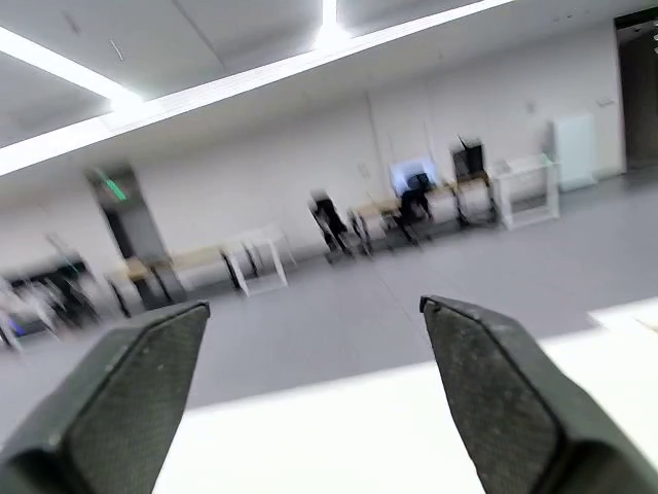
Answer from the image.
Seen from the camera, pixel column 552, row 471 lies at a depth of 5.1 centimeters.
The segment joining pixel column 490, row 474 and pixel column 552, row 471 has a length of 1.8 centimeters.
Seen from the camera, pixel column 490, row 474 lies at a depth of 6.6 centimeters.
The actual distance between pixel column 471, row 432 and pixel column 523, row 354 is close to 2.5 centimeters.
